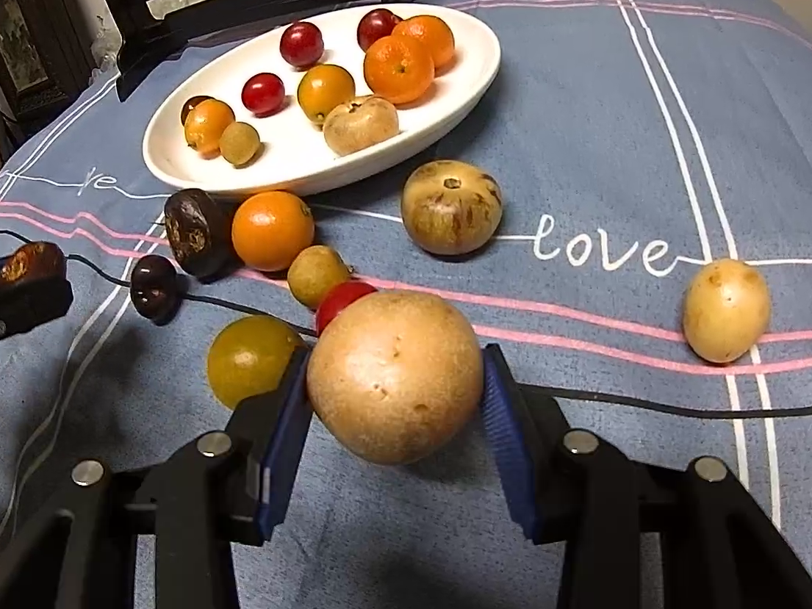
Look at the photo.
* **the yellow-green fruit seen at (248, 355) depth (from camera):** 0.148 metres
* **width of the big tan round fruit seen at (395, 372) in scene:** 0.041 metres
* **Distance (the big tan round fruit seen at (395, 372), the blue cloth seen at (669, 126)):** 0.221 metres
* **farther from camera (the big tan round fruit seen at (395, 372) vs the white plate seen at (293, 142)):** the white plate
